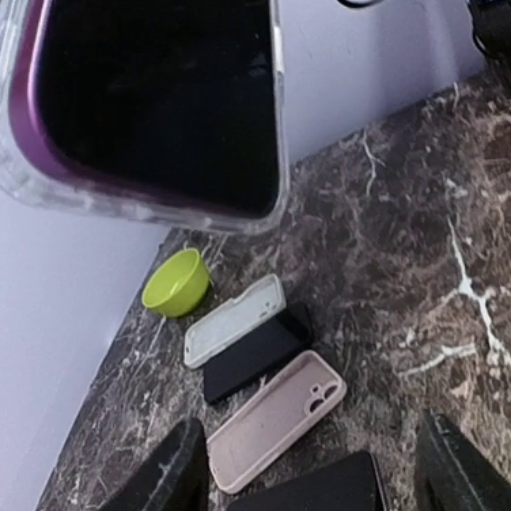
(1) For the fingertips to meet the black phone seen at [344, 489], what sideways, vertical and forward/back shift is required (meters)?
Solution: Travel 0.029 m right, 0.235 m down and 0.121 m forward.
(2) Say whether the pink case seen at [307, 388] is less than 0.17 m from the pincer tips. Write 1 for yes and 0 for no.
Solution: 0
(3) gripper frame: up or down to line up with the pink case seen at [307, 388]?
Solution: To aim directly at the pink case seen at [307, 388], the end effector must shift, in its own frame, down.
